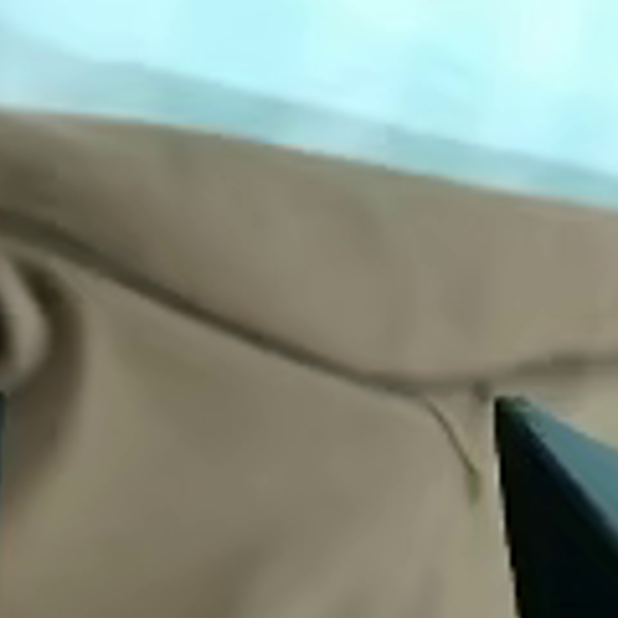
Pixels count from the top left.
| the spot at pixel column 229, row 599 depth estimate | 29.0 cm. |
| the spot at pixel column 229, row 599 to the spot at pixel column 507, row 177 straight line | 14.1 cm. |
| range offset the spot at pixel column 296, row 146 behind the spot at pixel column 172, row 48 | 3.8 cm. |
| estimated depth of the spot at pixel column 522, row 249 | 36.3 cm. |
